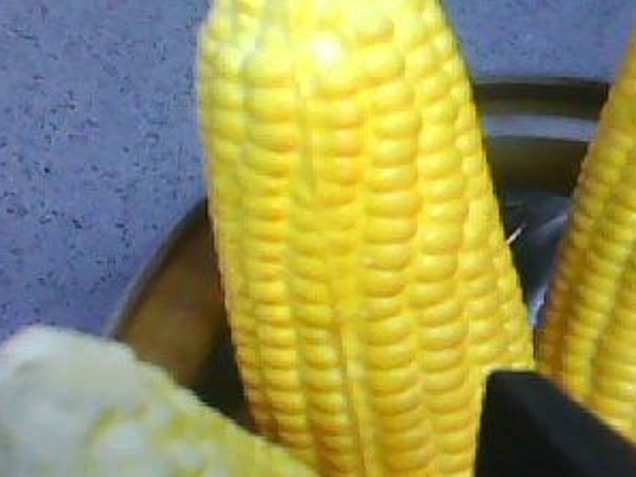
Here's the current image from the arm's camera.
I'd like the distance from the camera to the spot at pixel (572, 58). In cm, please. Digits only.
48
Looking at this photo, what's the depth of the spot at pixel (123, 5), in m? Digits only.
0.41
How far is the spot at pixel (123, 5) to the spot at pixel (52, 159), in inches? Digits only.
3
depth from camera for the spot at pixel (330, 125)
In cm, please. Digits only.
15
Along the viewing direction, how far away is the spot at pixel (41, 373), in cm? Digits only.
9
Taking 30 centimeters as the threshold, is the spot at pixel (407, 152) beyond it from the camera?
No
